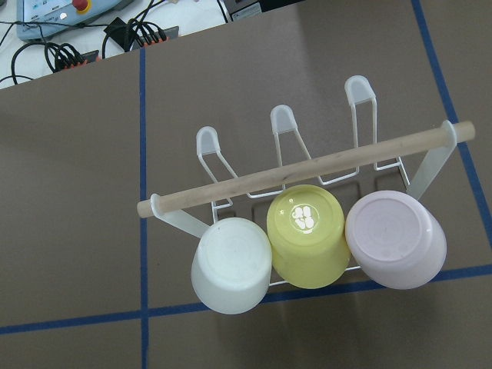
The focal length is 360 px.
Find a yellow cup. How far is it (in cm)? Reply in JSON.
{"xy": [304, 218], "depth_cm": 25.9}
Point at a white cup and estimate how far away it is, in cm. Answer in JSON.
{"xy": [395, 238], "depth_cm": 23.8}
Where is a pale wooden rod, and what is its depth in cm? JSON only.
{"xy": [423, 141], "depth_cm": 24.1}
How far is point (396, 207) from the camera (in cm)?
24.4
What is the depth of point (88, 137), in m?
0.539
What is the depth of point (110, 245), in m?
0.476
